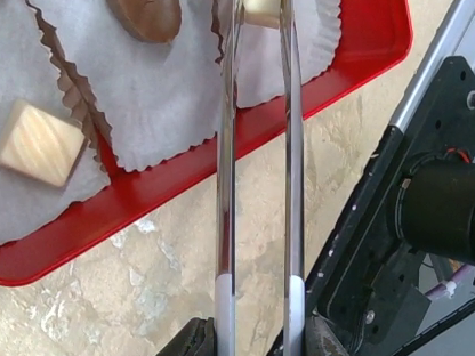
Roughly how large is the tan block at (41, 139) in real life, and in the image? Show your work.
Real size ≈ 2.4 cm
Edges: (25, 175), (53, 115)
Size in the image = √((53 − 25)² + (175 − 115)²) = 66 px
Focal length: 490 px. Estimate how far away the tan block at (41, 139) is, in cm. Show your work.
Distance = focal length × real size / size in the image = 490 × 2.4 / 66 = 17.8 cm
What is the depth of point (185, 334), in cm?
12.2
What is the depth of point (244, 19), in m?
0.17
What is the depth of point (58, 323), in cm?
21.6
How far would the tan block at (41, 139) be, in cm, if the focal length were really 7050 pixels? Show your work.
Distance = focal length × real size / size in the image = 7050 × 2.4 / 66 = 256.4 cm
